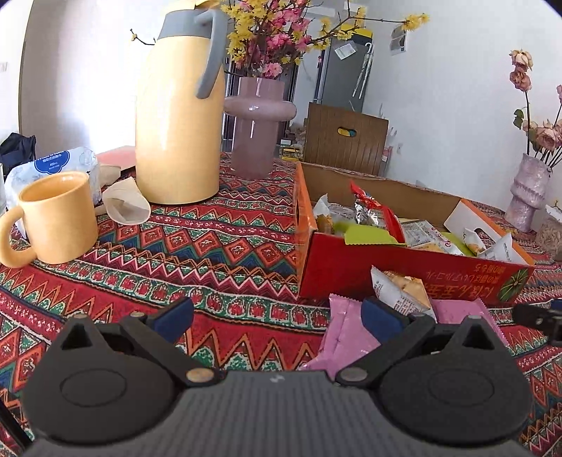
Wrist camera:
A string stretched from the point at (139, 98) to the point at (254, 249) would measure 26.8 centimeters.
The z-distance from the camera to the point at (254, 249) is 29.3 centimeters.
Between the point at (386, 56) and the point at (332, 62), the one lying at greater depth is the point at (332, 62).
Between the point at (77, 370) and the point at (306, 245), the greater distance from the camera belongs to the point at (306, 245).
